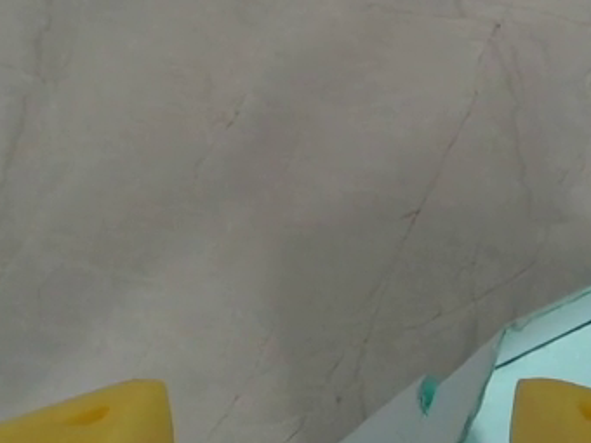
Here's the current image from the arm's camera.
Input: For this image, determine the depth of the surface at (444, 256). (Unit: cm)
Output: 26.4 centimeters
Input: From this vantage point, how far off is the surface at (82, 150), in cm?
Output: 25.3 centimeters
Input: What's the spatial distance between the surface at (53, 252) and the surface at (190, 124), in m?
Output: 0.067 meters
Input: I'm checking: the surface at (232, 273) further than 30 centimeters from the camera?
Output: Nope
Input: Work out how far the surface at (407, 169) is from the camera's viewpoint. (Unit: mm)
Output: 270 millimeters
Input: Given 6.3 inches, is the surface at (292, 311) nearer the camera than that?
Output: Nope
